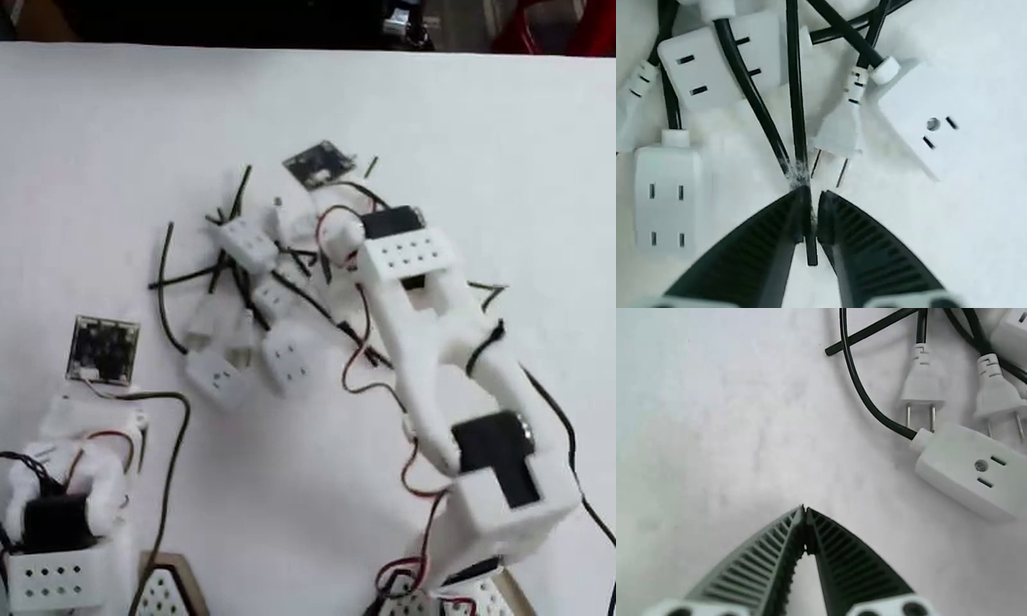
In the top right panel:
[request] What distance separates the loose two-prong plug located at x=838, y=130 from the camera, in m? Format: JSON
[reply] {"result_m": 0.156}
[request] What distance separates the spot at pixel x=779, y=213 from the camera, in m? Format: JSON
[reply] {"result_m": 0.119}
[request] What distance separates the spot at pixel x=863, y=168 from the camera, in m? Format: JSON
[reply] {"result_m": 0.171}
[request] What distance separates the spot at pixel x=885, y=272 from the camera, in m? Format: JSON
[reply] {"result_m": 0.090}
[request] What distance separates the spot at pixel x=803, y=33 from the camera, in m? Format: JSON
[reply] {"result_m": 0.144}
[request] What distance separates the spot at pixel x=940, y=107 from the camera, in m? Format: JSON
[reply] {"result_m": 0.152}
